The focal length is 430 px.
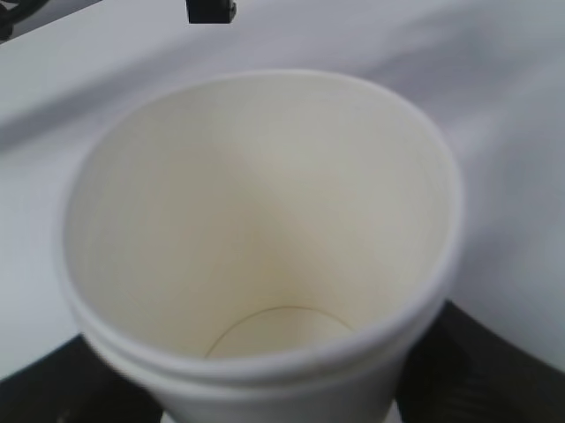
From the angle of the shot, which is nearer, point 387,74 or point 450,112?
point 450,112

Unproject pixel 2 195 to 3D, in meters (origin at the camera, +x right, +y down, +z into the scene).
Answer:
(-0.223, 0.000, 0.345)

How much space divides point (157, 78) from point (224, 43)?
0.08m

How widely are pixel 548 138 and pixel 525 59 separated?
83mm

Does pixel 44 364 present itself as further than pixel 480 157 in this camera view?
No

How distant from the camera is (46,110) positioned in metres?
0.44

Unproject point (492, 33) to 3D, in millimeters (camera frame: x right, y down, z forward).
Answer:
(154, -120, 325)

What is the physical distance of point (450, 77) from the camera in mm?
301

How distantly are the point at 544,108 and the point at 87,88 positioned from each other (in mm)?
408

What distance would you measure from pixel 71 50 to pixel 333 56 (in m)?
0.36

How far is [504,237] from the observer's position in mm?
203

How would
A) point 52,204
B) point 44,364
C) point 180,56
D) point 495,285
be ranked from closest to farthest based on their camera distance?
point 44,364 < point 495,285 < point 52,204 < point 180,56

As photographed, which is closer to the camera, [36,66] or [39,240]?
[39,240]

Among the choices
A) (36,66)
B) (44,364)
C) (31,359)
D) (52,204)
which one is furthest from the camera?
(36,66)

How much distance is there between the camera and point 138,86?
1.383ft

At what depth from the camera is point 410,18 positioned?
375mm

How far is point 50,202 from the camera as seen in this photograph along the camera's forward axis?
1.054ft

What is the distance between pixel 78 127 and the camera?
0.39 metres

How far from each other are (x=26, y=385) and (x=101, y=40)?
554mm

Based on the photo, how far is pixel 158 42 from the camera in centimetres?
49.0

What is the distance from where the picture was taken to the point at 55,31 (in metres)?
0.62

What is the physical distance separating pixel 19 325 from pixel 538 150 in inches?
11.82

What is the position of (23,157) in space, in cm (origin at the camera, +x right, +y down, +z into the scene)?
(-22.7, -3.3, 38.0)
